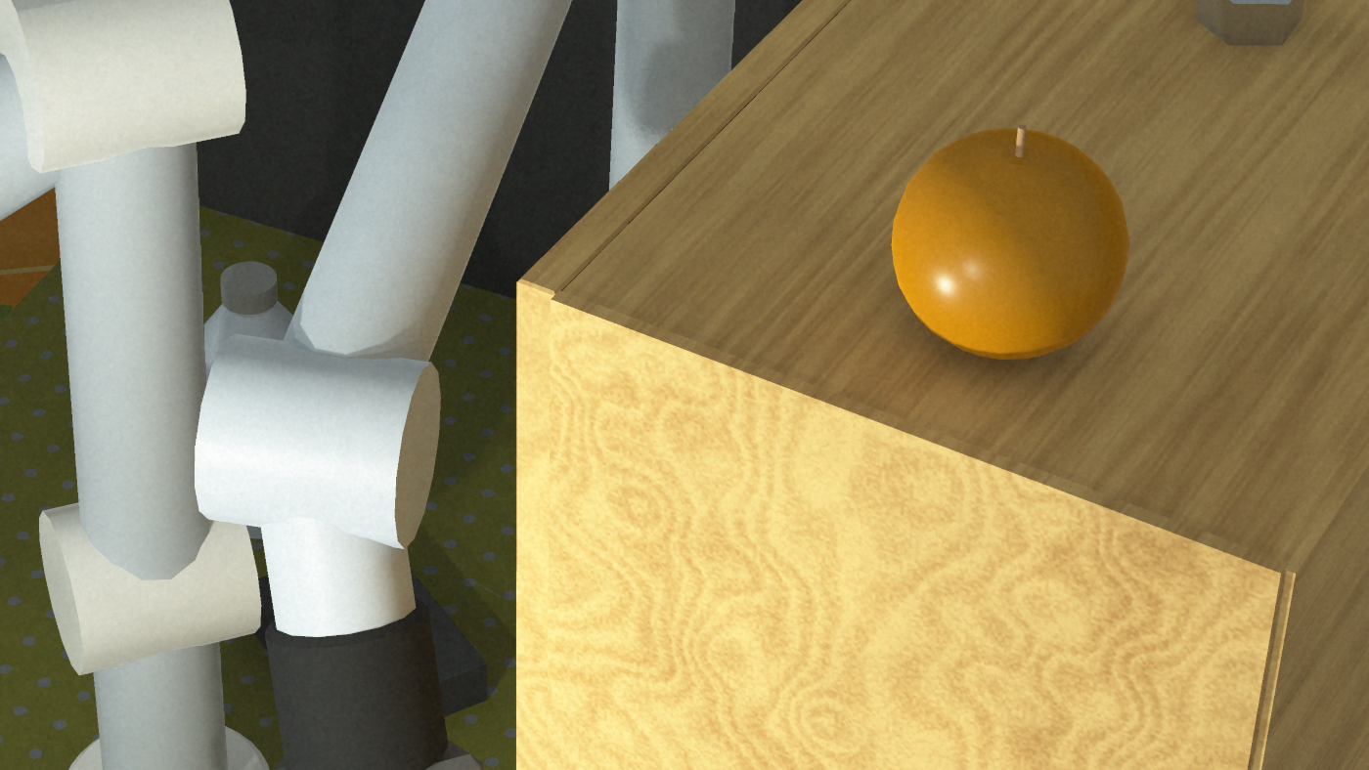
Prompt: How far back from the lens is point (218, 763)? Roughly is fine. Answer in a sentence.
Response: The depth of point (218, 763) is 186 centimetres.

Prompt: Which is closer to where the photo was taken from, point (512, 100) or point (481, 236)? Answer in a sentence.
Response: In the comparison between point (512, 100) and point (481, 236), the closer to the camera is point (512, 100).

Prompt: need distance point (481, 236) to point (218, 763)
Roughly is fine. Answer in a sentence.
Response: Going straight from point (481, 236) to point (218, 763) covers 48 centimetres.

